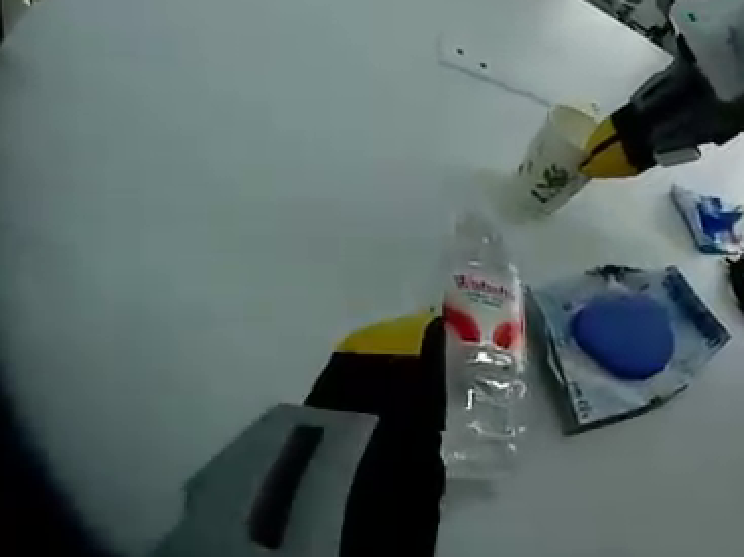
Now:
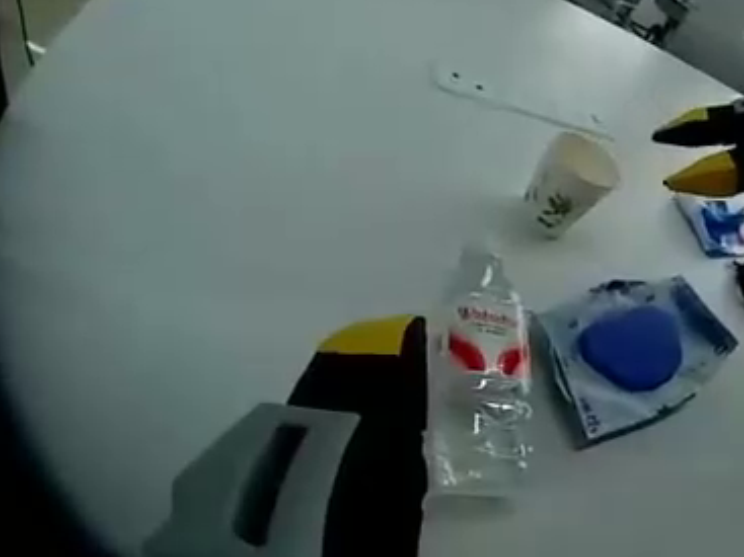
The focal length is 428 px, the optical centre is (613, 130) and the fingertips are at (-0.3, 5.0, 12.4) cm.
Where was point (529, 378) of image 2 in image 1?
[524, 355]
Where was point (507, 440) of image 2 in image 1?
[498, 419]
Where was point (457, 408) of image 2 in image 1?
[455, 388]
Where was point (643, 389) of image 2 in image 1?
[635, 378]
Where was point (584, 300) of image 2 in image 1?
[579, 283]
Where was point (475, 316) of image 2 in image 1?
[472, 286]
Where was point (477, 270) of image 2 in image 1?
[474, 239]
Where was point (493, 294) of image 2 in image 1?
[491, 265]
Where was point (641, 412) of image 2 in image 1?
[633, 400]
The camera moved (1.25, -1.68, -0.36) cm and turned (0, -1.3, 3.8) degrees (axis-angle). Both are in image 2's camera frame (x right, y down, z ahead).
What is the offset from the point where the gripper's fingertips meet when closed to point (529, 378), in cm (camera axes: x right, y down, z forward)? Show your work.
In image 1: (524, 355)
Lens distortion: too large to triangulate
Depth by eye ≈ 20.7 cm
Right of the camera ≈ -4.7 cm
Down from the camera ≈ 13.9 cm
Offset = (right, down, depth) − fingertips = (-4.7, 13.9, 20.7) − (-0.3, 5.0, 12.4) = (-4.4, 8.9, 8.3) cm
If I closed now, would that point be between the fingertips? no
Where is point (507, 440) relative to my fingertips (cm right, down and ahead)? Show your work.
In image 1: (498, 419)
Lens distortion: too large to triangulate
Depth by eye ≈ 17.4 cm
Right of the camera ≈ -5.5 cm
Down from the camera ≈ 16.1 cm
Offset = (right, down, depth) − fingertips = (-5.5, 16.1, 17.4) − (-0.3, 5.0, 12.4) = (-5.2, 11.1, 5.0) cm
If I closed now, would that point be between the fingertips? no
